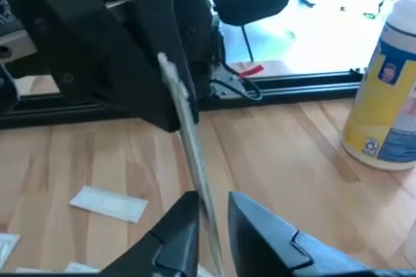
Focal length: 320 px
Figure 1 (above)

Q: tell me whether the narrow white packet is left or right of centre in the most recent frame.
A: Left
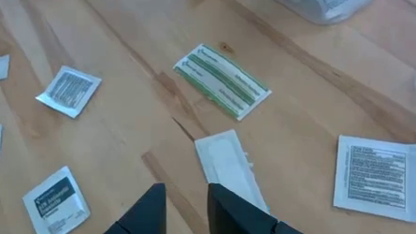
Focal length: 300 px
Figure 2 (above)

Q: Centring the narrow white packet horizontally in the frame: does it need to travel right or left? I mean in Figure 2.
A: Left
